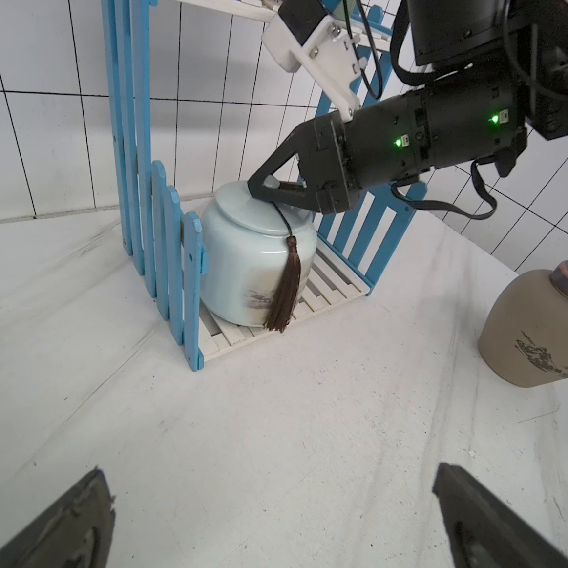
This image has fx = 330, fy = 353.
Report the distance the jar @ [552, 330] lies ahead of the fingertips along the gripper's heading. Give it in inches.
10.0 in.
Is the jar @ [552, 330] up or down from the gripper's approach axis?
Down.
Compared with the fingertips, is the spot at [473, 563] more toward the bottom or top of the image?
Bottom.
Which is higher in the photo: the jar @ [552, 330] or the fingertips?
The jar @ [552, 330].
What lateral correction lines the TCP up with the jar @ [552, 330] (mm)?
Right by 327 mm.
